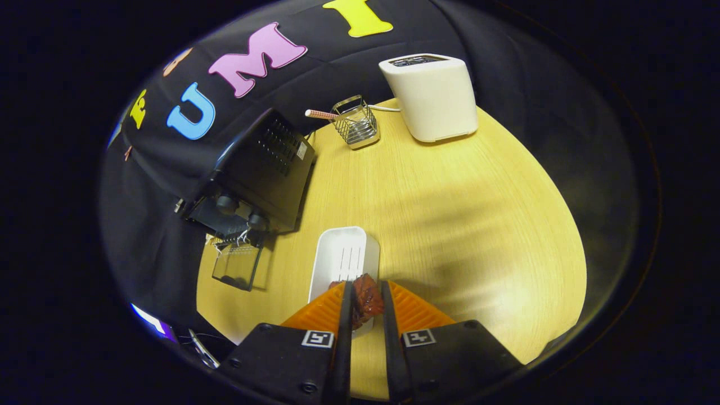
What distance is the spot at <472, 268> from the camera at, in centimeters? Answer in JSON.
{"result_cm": 16.7}
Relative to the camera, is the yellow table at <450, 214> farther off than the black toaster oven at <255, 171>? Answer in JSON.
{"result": false}
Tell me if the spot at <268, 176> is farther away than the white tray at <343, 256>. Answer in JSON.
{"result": true}
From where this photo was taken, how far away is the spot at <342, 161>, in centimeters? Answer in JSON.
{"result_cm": 39.5}
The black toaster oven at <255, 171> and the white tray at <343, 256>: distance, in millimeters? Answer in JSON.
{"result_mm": 208}
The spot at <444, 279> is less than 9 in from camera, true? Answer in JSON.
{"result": true}
